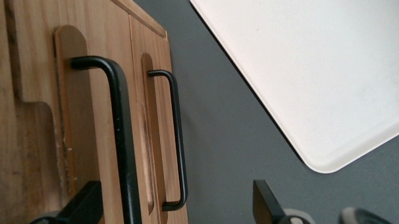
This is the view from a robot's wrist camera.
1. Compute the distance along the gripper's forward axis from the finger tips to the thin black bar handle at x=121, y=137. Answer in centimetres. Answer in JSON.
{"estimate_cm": 0.5}
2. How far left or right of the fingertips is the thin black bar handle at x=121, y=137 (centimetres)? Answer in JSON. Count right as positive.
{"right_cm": -3.4}
